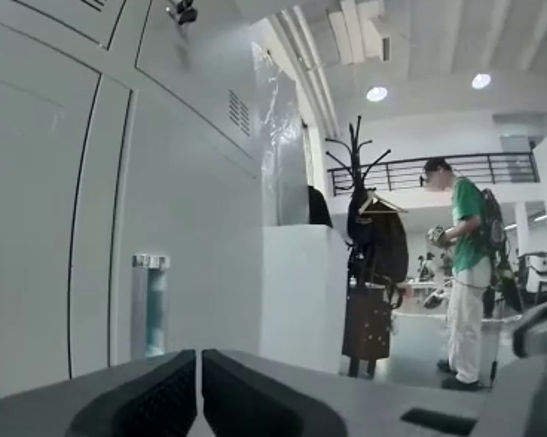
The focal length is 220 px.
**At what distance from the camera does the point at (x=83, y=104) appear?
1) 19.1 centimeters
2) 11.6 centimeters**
2

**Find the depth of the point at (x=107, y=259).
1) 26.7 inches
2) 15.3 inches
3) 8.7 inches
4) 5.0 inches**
4

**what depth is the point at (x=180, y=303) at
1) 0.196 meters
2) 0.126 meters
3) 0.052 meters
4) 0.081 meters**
1

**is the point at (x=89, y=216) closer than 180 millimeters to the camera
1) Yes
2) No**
1

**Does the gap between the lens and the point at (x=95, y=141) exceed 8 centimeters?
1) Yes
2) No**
1

